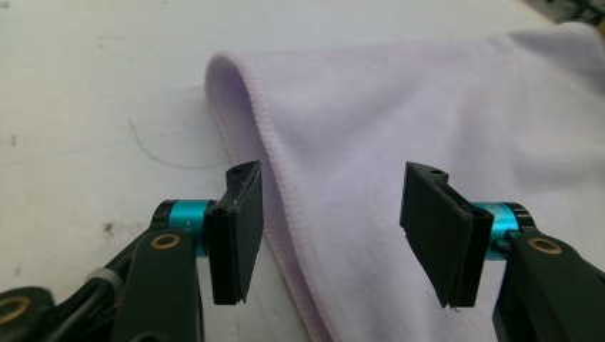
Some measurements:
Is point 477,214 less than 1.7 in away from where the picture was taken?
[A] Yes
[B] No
B
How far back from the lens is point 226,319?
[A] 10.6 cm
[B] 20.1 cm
A
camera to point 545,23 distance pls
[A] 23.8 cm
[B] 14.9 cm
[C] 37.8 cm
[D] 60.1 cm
C
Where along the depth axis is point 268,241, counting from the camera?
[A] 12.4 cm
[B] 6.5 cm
A
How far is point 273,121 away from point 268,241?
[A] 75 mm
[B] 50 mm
B
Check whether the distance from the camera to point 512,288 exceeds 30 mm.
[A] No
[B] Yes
B
